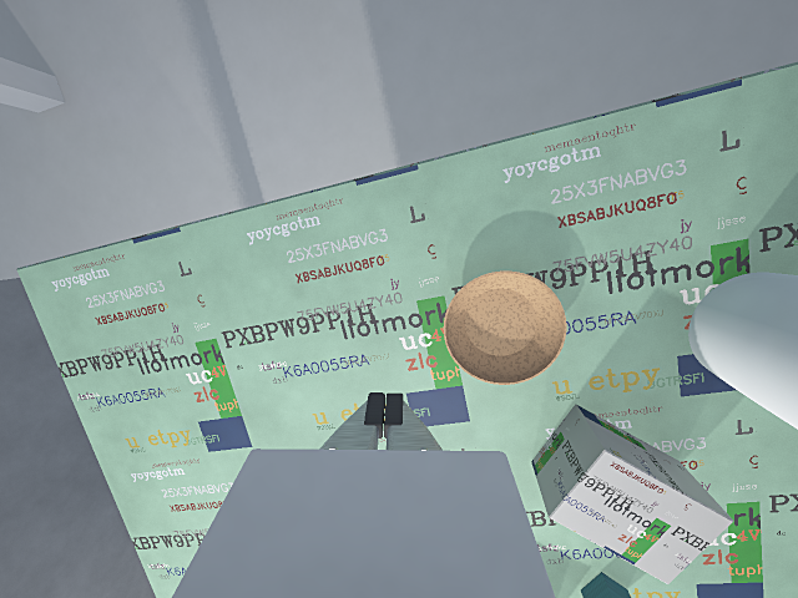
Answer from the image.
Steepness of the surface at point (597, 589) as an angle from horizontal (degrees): 90
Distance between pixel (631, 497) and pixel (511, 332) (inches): 5.1
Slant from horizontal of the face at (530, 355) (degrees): 44
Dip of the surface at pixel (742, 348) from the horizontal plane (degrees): 89
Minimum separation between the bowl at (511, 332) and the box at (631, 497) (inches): 1.9
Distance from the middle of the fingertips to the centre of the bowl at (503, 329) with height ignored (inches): 2.8
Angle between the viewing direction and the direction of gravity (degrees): 15
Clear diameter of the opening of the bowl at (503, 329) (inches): 3.3
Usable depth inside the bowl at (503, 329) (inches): 0.7
